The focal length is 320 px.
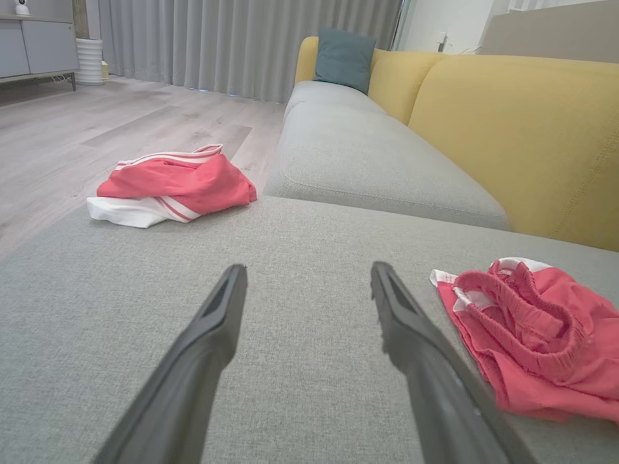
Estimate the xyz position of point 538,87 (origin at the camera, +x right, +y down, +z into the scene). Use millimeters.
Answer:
(561, -355, 768)

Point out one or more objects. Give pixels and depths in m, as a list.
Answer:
- teal pillow (343, 58): 2.548 m

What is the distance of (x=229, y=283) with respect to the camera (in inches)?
3.67

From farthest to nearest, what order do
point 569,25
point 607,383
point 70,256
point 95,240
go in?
point 569,25, point 95,240, point 70,256, point 607,383

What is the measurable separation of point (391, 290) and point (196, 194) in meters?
0.314

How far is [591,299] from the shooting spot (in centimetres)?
24.5

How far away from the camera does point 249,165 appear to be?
165.6 centimetres

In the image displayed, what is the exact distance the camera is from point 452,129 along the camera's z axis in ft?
3.745

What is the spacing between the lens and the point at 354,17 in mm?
3233

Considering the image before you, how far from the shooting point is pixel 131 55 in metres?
3.341

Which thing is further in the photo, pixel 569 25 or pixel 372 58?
pixel 372 58

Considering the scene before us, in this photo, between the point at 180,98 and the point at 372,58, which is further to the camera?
the point at 180,98

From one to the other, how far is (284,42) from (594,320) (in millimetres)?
3742

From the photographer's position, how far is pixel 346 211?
0.478m

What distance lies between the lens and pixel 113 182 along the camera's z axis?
358 mm

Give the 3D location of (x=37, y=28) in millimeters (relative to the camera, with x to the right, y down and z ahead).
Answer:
(-1802, -1352, 2015)

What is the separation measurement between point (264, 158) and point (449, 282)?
1.614 metres

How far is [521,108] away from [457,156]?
268 millimetres
